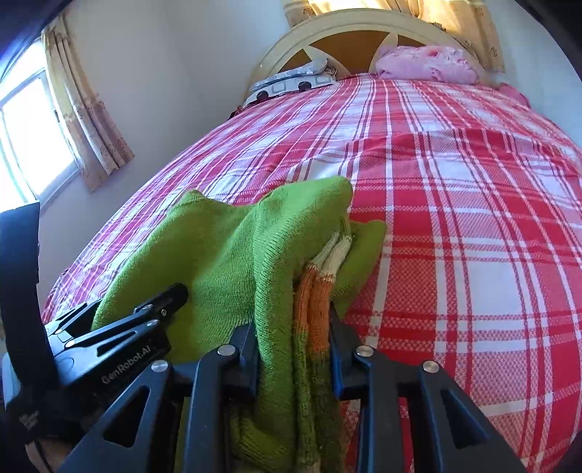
(1) Say the depth of the surface at (x=262, y=142). [mm] Tell me briefly.
Solution: The depth is 428 mm.
(2) Tell me how far into the scene the surface at (x=288, y=95) sits, measured from the camera. [mm] Tell me briefly.
Solution: 1021 mm, roughly.
(3) Is the surface at (x=198, y=138) less than 900 mm out from the lens? Yes or no?
Solution: No.
(4) Compute the depth of the surface at (x=282, y=386) in camera coordinates. [mm] Tell me briefly.
Solution: Its depth is about 79 mm.
(5) is the surface at (x=235, y=89) closer than 700 mm to the camera
Yes or no?
Solution: No.
(6) the surface at (x=250, y=139) vs the surface at (x=123, y=321), which is further away
Tell me briefly.
Solution: The surface at (x=250, y=139).
